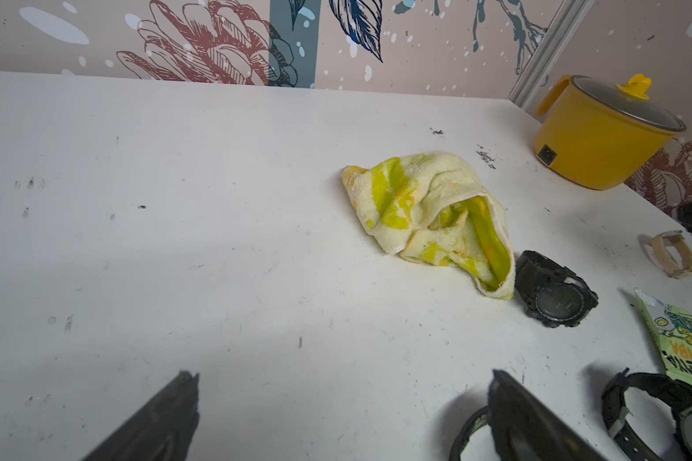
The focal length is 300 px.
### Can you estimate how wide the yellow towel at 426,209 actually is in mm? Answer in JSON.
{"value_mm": 125}

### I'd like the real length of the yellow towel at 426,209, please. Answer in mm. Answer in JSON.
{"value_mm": 187}

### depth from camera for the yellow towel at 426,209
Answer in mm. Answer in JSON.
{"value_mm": 315}

